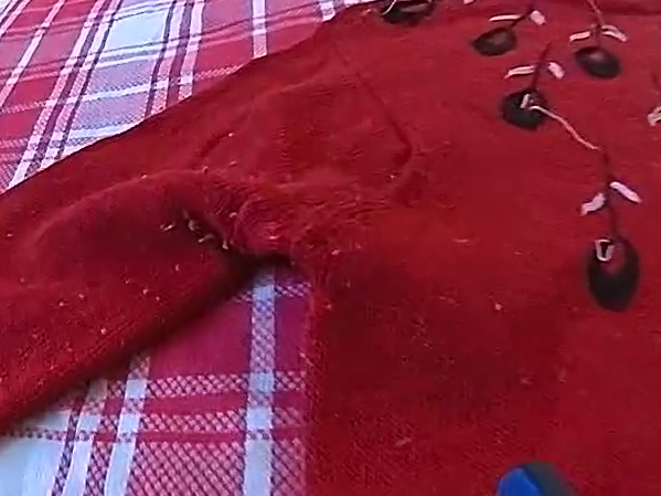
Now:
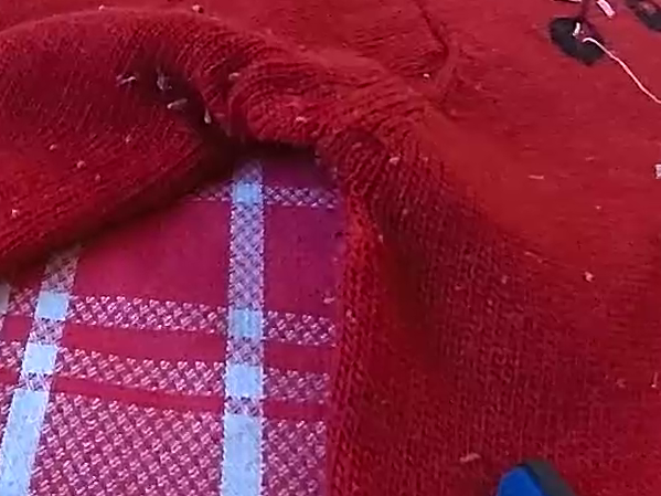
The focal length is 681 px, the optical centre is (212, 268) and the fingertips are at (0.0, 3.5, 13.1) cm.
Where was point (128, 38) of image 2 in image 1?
[163, 196]
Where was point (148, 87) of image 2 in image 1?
[184, 229]
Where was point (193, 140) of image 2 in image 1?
[220, 261]
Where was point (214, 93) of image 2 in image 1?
[225, 227]
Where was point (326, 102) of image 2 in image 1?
[290, 221]
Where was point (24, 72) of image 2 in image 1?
[100, 229]
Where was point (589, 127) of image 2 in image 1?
[522, 186]
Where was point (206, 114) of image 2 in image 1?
[224, 242]
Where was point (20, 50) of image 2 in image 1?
[95, 214]
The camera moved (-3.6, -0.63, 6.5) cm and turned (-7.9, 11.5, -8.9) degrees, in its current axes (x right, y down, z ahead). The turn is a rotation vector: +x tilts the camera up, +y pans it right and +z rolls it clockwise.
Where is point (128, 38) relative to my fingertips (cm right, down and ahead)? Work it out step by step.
Same point in image 1: (163, 196)
Lens distortion: small
With the camera's turn undone = (163, 196) rotated by (7.9, -11.5, 8.9) degrees = (39, 77)
Disparity in x = 39 - 128 = -89 px
Pixels from centre = 39 - 212 = -173 px
Depth = (focal length · move right - pixels from centre · move ahead) / disparity = (681 · (-3.6) - (-173) · 6.5) / (-89) = (-2451.6 - (-1124.5)) / (-89) = -1327.1 / (-89) = 14.9 cm
Right of the camera ≈ -1.9 cm
Down from the camera ≈ -5.3 cm
Offset = (right, down, depth) - fingertips = (-1.9, -5.3, 14.9) - (0.0, 3.5, 13.1) = (-1.9, -8.8, 1.8) cm
Between the fingers? no
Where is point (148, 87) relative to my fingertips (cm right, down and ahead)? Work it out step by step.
Same point in image 1: (184, 229)
Lens distortion: small
With the camera's turn undone = (184, 229) rotated by (7.9, -11.5, 8.9) degrees = (57, 116)
Disparity in x = 57 - 148 = -91 px
Pixels from centre = 57 - 212 = -155 px
Depth = (focal length · move right - pixels from centre · move ahead) / disparity = (681 · (-3.6) - (-155) · 6.5) / (-91) = (-2451.6 - (-1007.5)) / (-91) = -1444.1 / (-91) = 15.9 cm
Right of the camera = (x - centre x) · depth / focal length = (148 - 212) · 15.9 / 681 = -1.5 cm
Down from the camera = (y - centre y) · depth / focal length = (87 - 268) · 15.9 / 681 = -4.2 cm
Offset = (right, down, depth) - fingertips = (-1.5, -4.2, 15.9) - (0.0, 3.5, 13.1) = (-1.5, -7.7, 2.8) cm
Between the fingers? no
